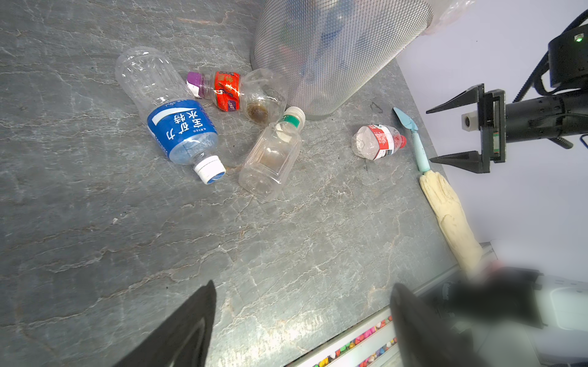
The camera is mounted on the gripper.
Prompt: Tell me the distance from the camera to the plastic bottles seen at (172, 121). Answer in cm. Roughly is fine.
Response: 23 centimetres.

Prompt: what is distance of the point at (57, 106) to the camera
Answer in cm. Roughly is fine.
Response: 23 centimetres.

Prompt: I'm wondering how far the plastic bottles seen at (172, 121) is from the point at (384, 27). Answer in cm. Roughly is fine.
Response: 27 centimetres.

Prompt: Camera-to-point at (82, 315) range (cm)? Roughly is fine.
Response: 19 centimetres.

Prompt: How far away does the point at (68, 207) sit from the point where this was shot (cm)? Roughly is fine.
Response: 21 centimetres.

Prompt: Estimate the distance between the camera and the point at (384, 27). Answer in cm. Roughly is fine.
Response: 25 centimetres.

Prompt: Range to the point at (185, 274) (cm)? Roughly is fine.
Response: 24 centimetres.

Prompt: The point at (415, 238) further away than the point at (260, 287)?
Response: Yes.

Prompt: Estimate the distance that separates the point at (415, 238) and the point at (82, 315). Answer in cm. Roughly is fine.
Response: 53 centimetres.

